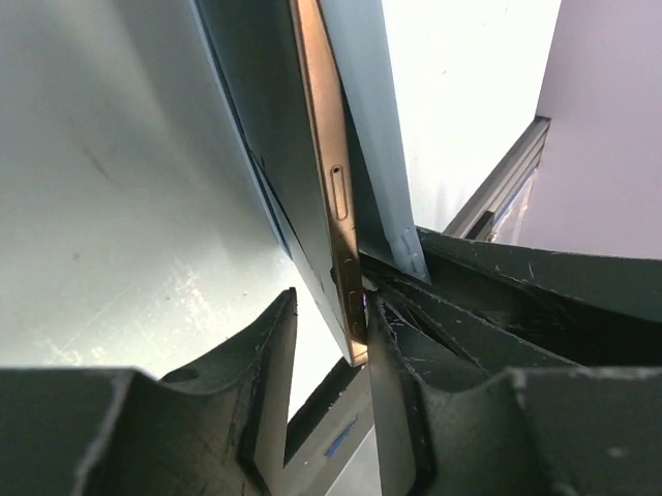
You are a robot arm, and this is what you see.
Prompt: What's the distance between pixel [574, 151] and the light blue case at [367, 124]? Roughly is fine.
Response: Around 25 inches, point to point.

Prompt: What's the depth of the light blue case at [367, 124] in this frame? Roughly is fine.
Response: Depth: 3 inches.

Prompt: farther from camera: pixel [226, 173] than pixel [574, 151]?
Response: No

